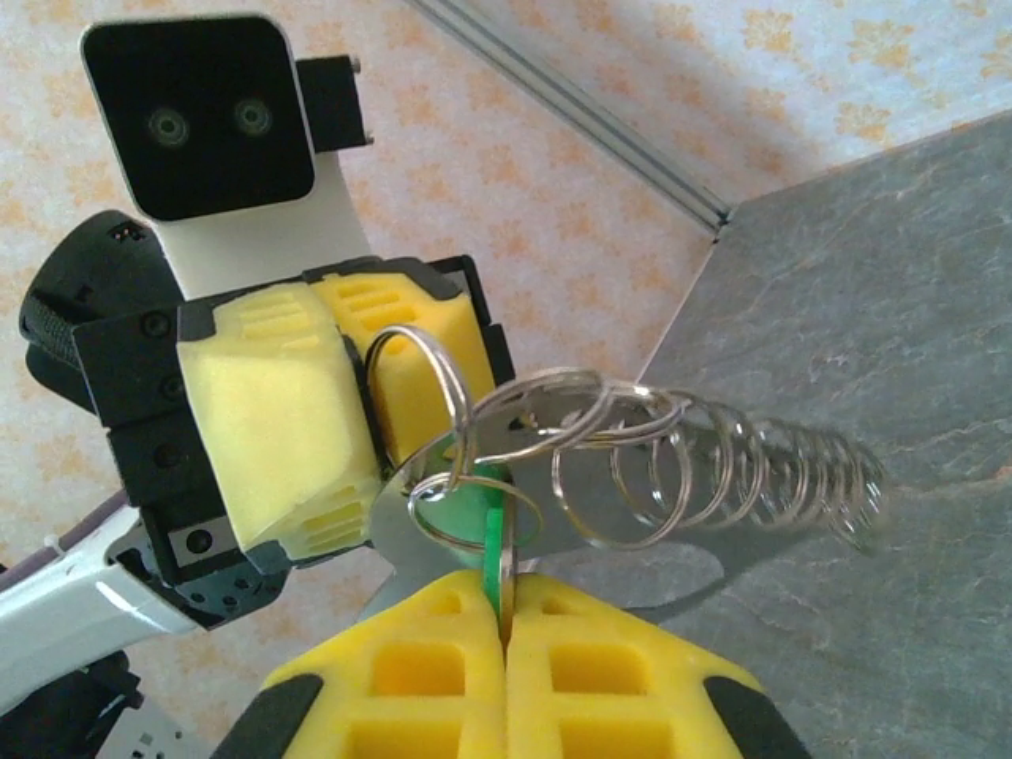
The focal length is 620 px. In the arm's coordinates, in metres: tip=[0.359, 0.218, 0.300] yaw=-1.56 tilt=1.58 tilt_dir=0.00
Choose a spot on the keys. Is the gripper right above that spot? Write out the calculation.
Keys: pixel (502, 530)
Going straight down, the gripper lands at: (514, 606)
Offset right in the image ≈ 0.009 m
Offset up in the image ≈ 0.004 m
Image right, in the arm's axes = (cos(yaw), sin(yaw)) = (cos(-1.56), sin(-1.56)) = (0.011, -1.000)
Image up, in the arm's axes = (-sin(yaw), cos(yaw)) = (1.000, 0.011)
Move = offset right * image right + offset up * image up = 0.009 * (0.011, -1.000) + 0.004 * (1.000, 0.011) = (0.004, -0.009) m
Target = tip + move = (0.359, 0.218) + (0.004, -0.009) = (0.363, 0.209) m
Length of the move = sqrt(0.004^2 + (-0.009)^2) = 0.010 m
Lined up (within 0.02 m)? 0.010 < 0.02, so yes
